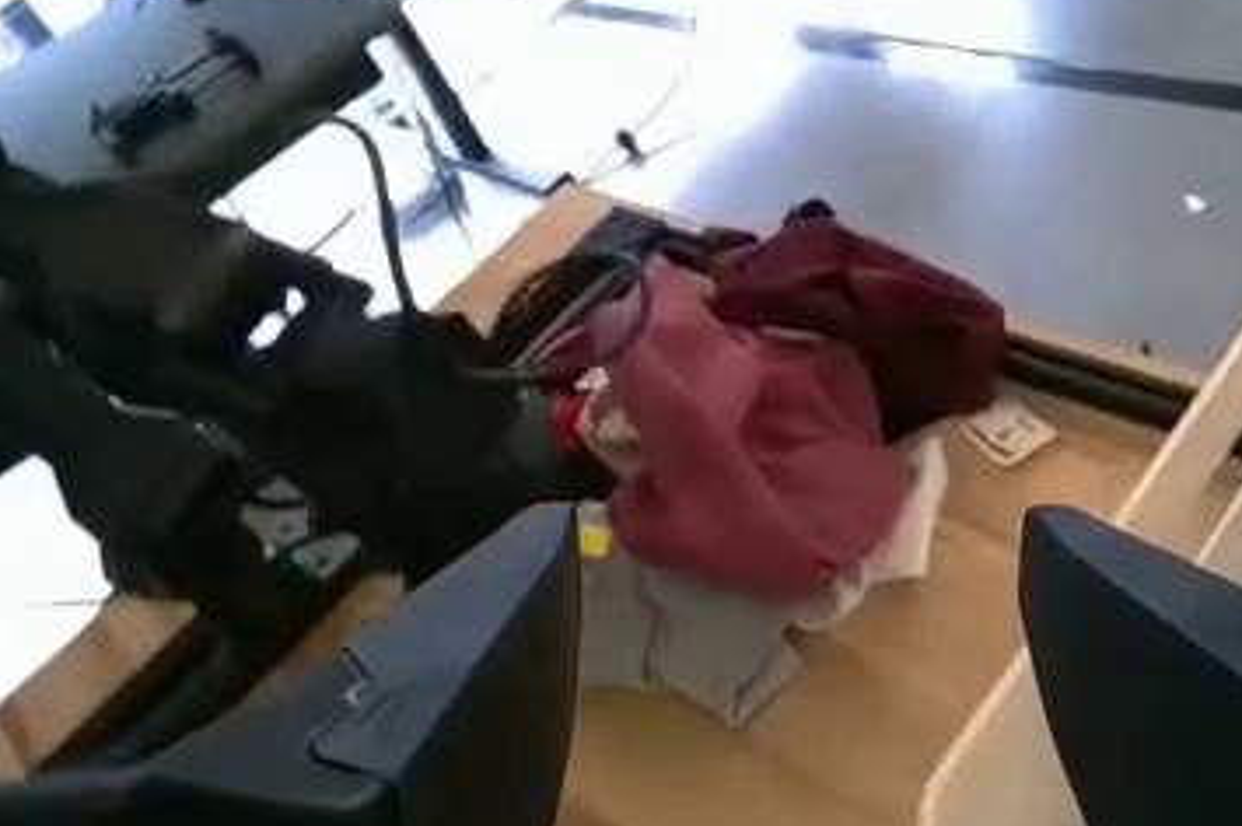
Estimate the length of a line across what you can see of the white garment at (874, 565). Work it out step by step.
Actual size ≈ 10.4 cm
Edge pixels: (827, 627), (947, 472)
Apparent size = √((947 - 827)² + (627 - 472)²) = 196 px
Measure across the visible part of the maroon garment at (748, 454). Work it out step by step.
Actual size ≈ 16.3 cm
Edge pixels: (609, 389), (891, 521)
Apparent size = √((891 - 609)² + (521 - 389)²) = 311 px
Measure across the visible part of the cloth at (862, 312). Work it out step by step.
Actual size ≈ 15.9 cm
Edge pixels: (763, 242), (988, 402)
Apparent size = √((988 - 763)² + (402 - 242)²) = 276 px
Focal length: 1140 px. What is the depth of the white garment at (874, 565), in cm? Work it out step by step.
Distance from the camera = focal length × actual size / apparent size = 1140 × 10.4 / 196 = 60.5 cm
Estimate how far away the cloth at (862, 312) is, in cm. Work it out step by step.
Distance from the camera = focal length × actual size / apparent size = 1140 × 15.9 / 276 = 65.7 cm
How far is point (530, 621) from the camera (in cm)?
8.1
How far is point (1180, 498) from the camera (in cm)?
33.3
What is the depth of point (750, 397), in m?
0.592
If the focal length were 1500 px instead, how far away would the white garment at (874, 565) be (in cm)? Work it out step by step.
Distance from the camera = focal length × actual size / apparent size = 1500 × 10.4 / 196 = 79.6 cm
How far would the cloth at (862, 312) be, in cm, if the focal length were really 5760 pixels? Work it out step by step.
Distance from the camera = focal length × actual size / apparent size = 5760 × 15.9 / 276 = 331.8 cm
